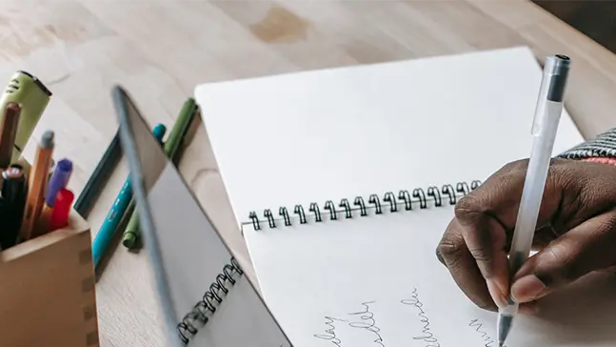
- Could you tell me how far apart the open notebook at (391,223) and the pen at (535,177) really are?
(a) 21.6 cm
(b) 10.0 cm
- b
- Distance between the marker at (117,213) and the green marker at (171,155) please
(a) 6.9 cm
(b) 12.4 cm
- a
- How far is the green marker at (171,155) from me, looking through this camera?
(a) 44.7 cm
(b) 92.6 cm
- b
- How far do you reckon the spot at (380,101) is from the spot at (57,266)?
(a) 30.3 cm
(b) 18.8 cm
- a
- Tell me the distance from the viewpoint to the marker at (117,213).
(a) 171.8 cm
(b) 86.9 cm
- b
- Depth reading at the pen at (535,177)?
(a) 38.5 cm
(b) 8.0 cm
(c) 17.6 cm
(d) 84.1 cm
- d
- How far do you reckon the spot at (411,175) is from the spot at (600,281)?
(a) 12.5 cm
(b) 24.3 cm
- a
